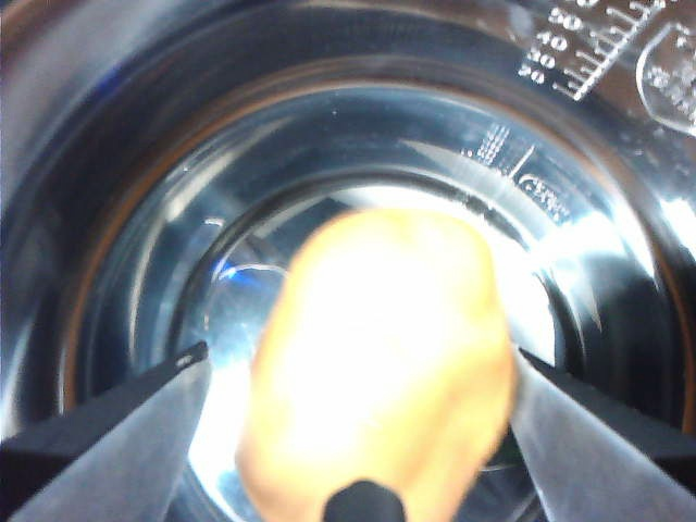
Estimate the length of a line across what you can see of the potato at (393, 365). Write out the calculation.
Real size ≈ 5.7 cm
Edges: (252, 365), (514, 365)
Size in pixels = 514 - 252 = 262 px
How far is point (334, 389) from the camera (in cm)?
9.4
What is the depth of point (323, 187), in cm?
16.9
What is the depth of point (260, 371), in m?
0.103
